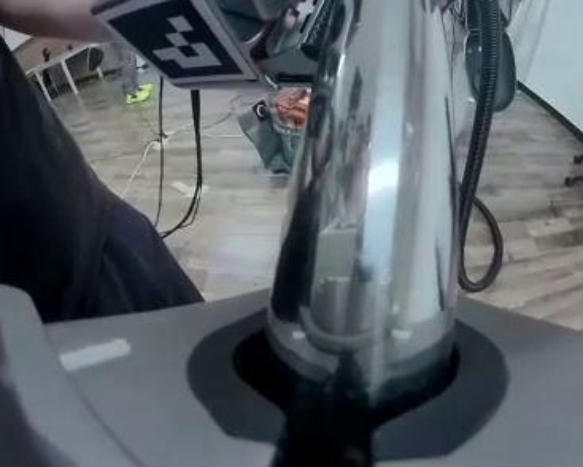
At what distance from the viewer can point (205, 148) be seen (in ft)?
5.510

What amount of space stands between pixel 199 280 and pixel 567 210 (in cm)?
201.2

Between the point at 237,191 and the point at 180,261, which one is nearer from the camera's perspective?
the point at 180,261

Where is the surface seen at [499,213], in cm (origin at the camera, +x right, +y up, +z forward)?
(107.5, 3.7, 97.3)

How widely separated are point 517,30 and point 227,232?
332.7 centimetres

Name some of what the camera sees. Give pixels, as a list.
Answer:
- tube (370, 146)

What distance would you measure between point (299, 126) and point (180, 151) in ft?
3.439

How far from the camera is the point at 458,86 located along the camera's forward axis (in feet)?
3.285

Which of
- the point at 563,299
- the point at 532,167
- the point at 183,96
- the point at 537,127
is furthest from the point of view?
the point at 183,96

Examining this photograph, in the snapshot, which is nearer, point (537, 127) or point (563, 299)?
point (563, 299)

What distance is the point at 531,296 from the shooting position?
2.406ft

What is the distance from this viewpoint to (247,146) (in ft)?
5.327

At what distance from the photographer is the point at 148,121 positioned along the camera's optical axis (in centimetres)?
207.3

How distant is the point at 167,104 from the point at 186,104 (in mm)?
284

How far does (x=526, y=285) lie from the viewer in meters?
0.763

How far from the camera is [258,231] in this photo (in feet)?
3.983

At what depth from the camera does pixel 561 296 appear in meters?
0.676

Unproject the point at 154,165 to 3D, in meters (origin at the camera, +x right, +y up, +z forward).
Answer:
(-0.994, 0.423, 1.647)
